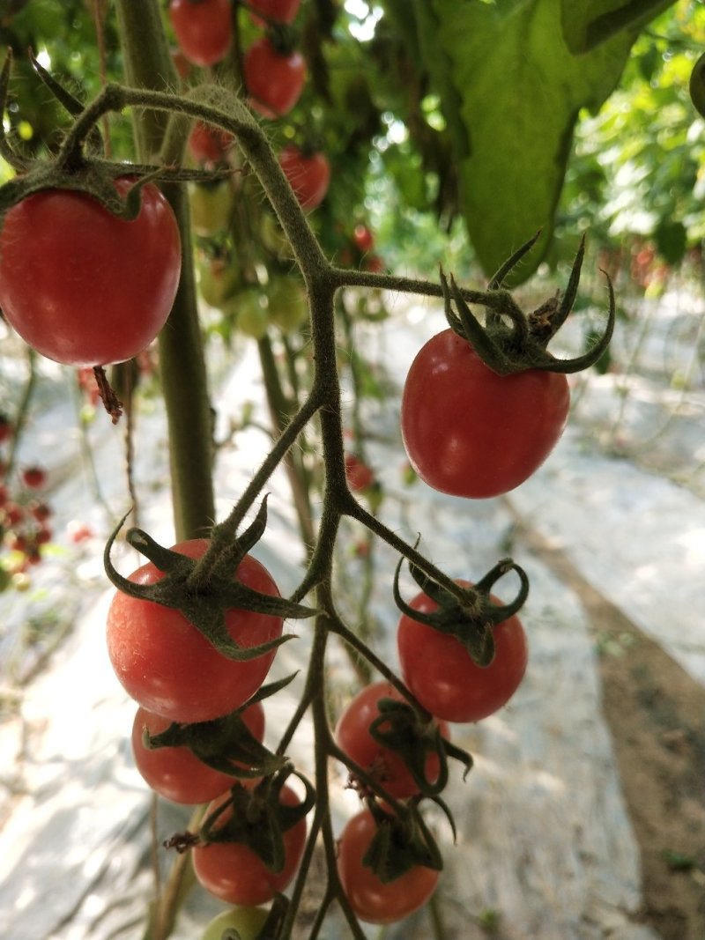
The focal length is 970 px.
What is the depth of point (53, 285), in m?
0.158
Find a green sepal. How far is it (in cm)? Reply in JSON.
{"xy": [519, 327], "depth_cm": 17.8}
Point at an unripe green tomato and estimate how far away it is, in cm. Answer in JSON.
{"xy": [286, 304], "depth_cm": 40.7}
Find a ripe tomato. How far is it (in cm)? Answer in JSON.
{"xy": [184, 651], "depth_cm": 17.5}
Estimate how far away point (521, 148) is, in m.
0.225
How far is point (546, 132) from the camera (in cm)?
22.4
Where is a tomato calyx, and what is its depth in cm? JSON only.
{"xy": [207, 587], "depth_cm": 17.3}
